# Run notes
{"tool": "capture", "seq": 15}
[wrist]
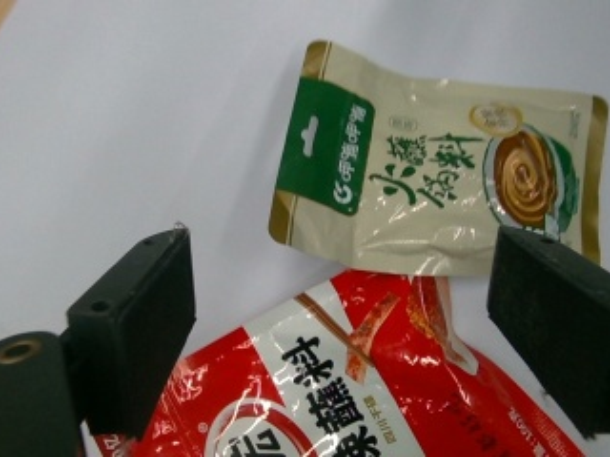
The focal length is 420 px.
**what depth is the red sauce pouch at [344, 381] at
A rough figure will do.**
22 centimeters.

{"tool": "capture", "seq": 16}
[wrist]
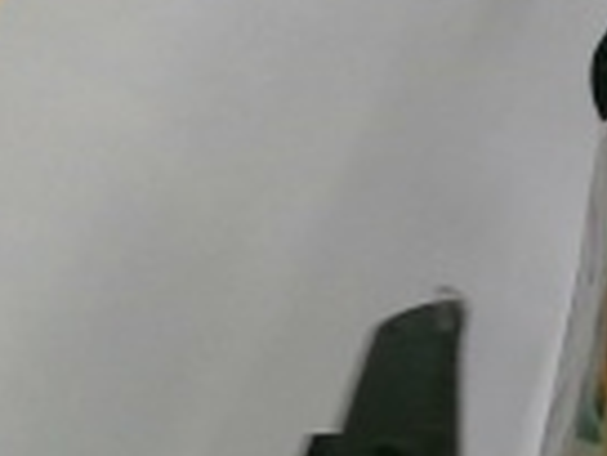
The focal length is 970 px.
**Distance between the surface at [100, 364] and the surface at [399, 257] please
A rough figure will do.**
11 centimeters.

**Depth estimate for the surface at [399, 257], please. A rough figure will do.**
34 centimeters.

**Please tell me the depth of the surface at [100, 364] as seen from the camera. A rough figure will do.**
35 centimeters.

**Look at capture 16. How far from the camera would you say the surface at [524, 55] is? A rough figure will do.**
36 centimeters.

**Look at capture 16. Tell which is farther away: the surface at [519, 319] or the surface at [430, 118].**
The surface at [430, 118].

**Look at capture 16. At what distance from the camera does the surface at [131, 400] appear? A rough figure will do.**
34 centimeters.

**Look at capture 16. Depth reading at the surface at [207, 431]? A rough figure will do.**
33 centimeters.

